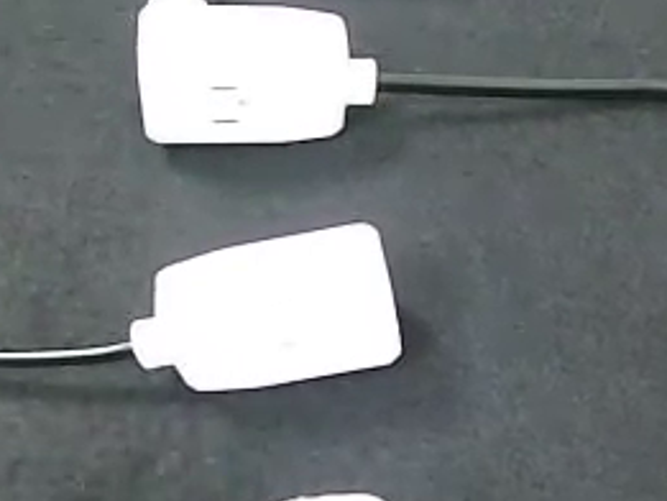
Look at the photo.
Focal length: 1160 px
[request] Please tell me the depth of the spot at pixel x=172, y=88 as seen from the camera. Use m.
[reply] About 0.271 m
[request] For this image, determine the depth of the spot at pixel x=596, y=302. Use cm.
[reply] About 25.5 cm
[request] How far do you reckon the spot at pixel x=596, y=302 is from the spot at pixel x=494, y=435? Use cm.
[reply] About 3.9 cm
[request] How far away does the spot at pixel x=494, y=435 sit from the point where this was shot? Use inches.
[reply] About 9.5 in
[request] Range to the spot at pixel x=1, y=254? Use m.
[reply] About 0.276 m
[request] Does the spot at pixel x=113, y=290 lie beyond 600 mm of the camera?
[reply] No
